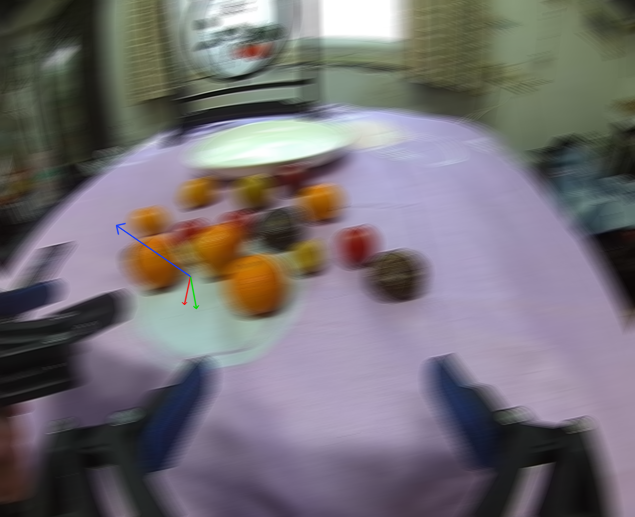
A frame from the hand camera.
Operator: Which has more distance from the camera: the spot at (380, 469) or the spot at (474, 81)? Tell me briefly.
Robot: The spot at (474, 81), it's more distant.
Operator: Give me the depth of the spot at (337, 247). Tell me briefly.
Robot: I'd estimate 24.3 cm.
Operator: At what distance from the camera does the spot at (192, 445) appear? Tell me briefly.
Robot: Roughly 11.7 cm from the viewpoint.
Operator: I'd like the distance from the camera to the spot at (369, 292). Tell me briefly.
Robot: It's about 20.3 cm away.
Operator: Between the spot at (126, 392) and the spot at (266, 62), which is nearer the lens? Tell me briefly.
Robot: I'd say the spot at (126, 392).
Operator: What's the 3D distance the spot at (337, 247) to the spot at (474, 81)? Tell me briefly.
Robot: Just about 100.4 cm.
